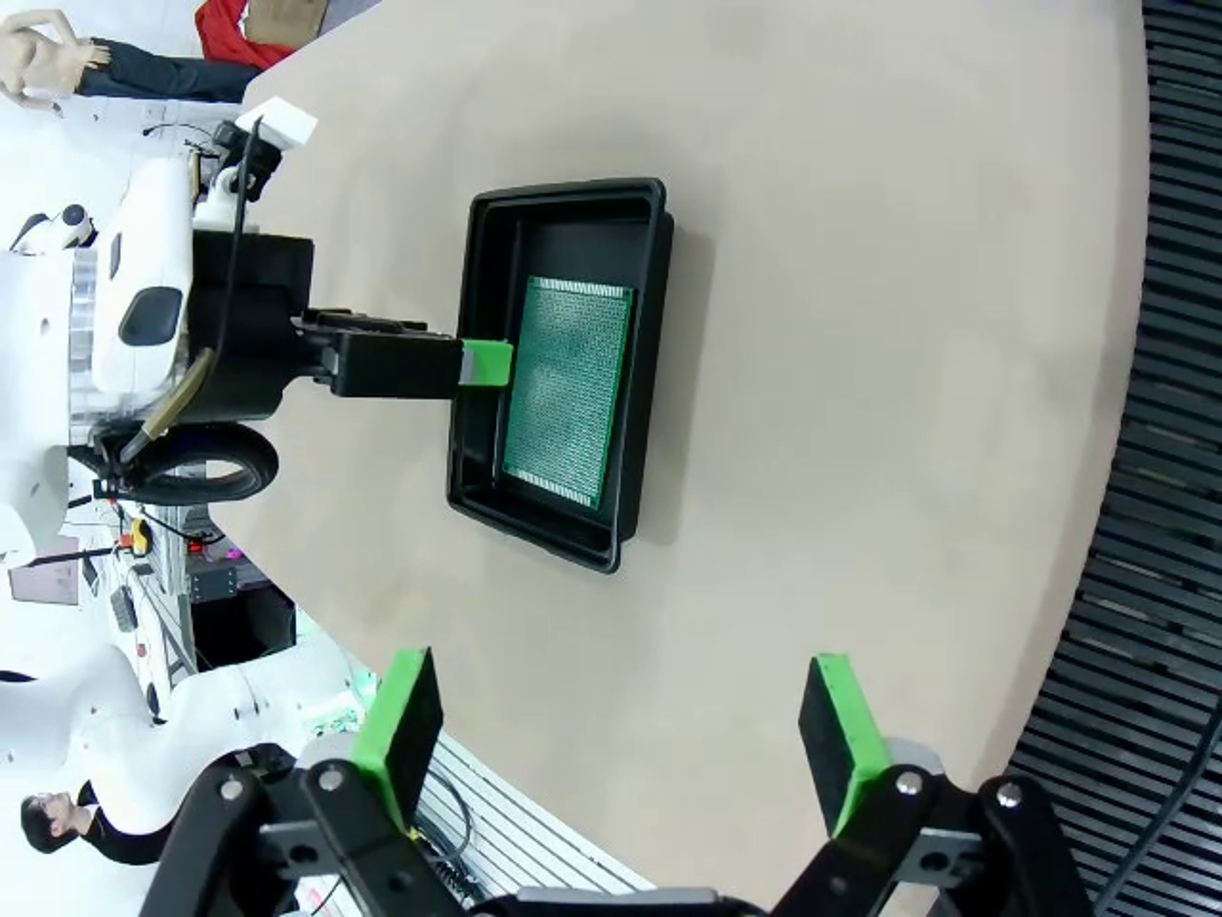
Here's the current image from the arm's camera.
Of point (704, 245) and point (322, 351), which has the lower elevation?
point (704, 245)
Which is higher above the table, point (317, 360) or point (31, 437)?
point (31, 437)
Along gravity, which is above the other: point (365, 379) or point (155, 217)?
point (155, 217)
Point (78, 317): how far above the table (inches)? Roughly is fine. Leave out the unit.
10
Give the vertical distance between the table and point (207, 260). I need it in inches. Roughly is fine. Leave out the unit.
8
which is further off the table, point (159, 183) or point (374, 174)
point (159, 183)
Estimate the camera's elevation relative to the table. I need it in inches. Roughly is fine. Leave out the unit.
11
